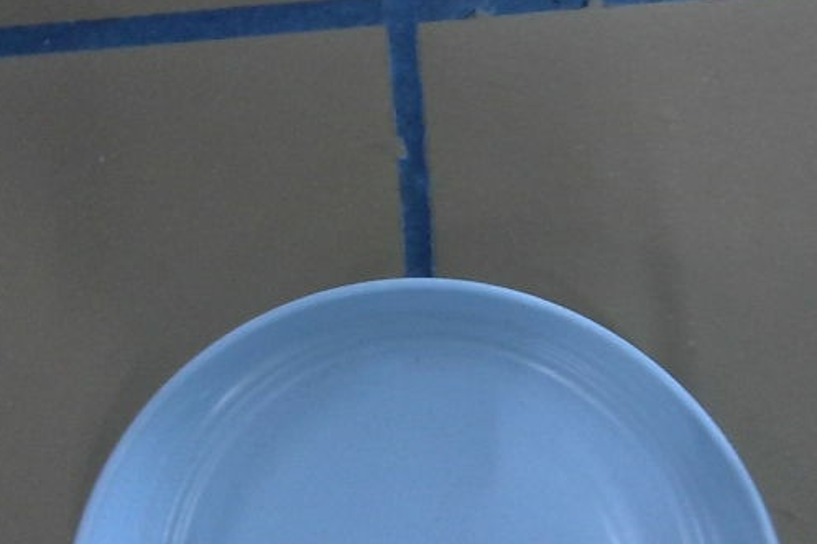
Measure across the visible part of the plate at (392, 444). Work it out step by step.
Real span ≈ 17.2 cm
Edges: (115, 451), (732, 451)
Span in the image = 732 − 115 = 617 px
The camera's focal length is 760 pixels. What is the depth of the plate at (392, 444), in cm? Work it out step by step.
Distance = focal length × real span / span in the image = 760 × 17.2 / 617 = 21.2 cm
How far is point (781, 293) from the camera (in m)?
0.234
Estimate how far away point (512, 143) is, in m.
0.237
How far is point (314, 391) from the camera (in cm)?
23.0
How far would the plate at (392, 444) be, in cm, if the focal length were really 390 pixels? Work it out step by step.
Distance = focal length × real span / span in the image = 390 × 17.2 / 617 = 10.9 cm
